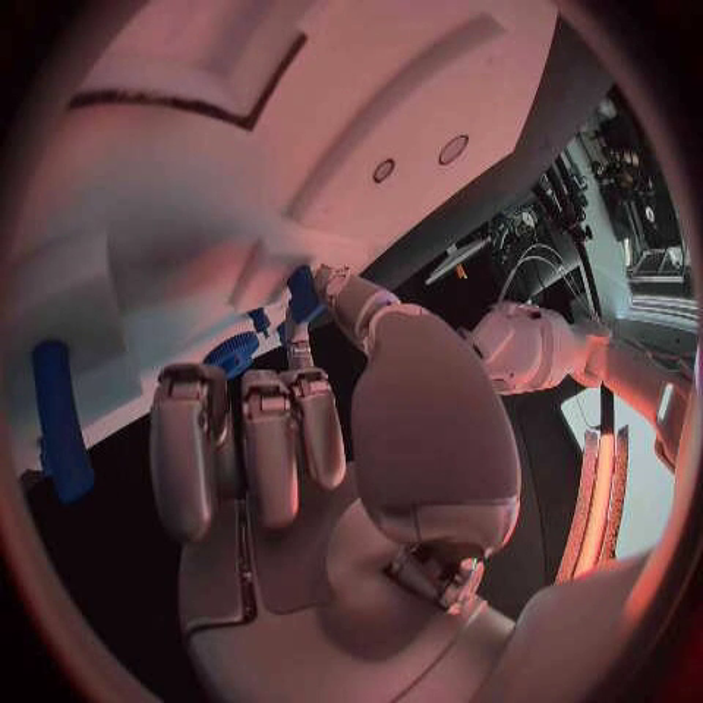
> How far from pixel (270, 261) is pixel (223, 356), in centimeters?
10.4cm.
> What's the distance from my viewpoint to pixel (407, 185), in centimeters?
9.9cm.
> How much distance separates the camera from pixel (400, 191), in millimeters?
102mm.
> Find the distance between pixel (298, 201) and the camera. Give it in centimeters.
7.6cm.
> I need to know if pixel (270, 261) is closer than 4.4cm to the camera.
Nope.
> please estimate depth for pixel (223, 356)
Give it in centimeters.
15.8cm.
